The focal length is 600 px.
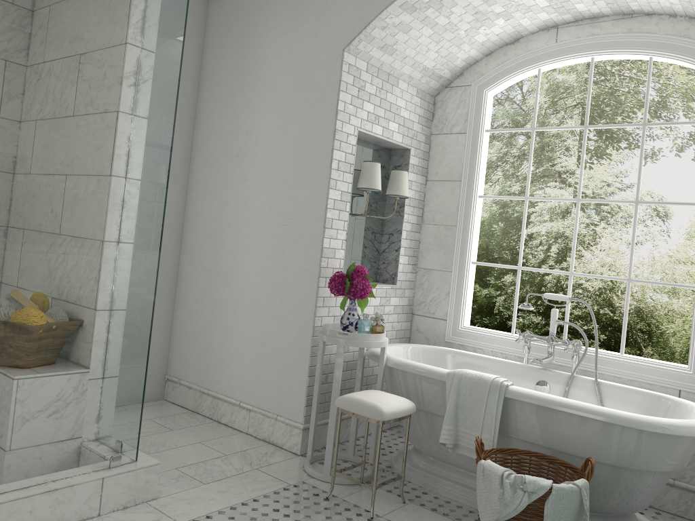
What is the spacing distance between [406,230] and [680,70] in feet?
19.9

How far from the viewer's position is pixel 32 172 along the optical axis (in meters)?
2.62

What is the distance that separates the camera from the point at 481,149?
4709 mm

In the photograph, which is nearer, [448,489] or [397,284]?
[448,489]

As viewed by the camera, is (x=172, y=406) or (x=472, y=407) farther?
(x=172, y=406)

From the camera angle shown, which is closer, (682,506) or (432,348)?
(682,506)

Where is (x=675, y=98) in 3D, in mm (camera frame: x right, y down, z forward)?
(4647, -1934, 8515)

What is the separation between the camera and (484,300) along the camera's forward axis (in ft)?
33.0

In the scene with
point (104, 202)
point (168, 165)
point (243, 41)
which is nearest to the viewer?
point (104, 202)

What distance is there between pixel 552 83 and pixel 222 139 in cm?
669

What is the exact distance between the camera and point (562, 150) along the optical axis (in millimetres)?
9460

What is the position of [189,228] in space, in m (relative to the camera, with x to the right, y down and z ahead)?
(-1.31, -0.06, 4.97)

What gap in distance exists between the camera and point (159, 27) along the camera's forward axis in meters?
3.05

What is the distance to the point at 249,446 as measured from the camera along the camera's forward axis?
13.5ft

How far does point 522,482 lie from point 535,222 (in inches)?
294

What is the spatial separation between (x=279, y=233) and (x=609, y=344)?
6.43 m

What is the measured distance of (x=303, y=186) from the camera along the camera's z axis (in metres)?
4.20

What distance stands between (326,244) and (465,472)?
167 centimetres

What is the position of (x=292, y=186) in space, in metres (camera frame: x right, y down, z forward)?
(-0.39, -0.35, 4.27)

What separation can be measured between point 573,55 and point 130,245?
328cm

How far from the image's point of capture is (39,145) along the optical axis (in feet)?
8.65

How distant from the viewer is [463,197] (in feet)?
15.6

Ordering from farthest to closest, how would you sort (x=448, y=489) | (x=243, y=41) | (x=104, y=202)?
(x=243, y=41), (x=448, y=489), (x=104, y=202)
